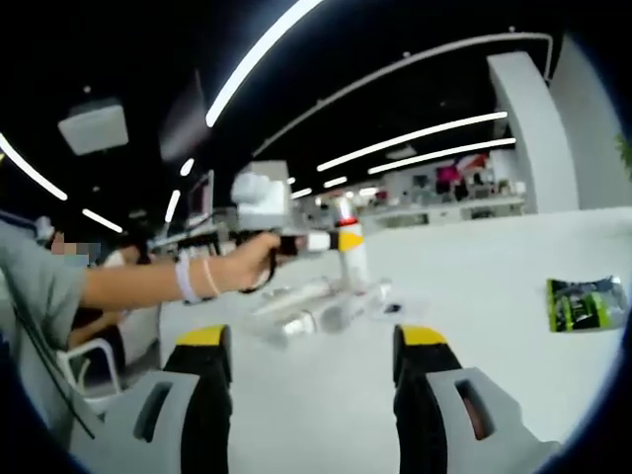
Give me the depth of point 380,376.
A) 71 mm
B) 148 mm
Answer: B
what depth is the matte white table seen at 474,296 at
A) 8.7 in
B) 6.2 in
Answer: A
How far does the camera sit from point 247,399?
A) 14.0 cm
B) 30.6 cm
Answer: A
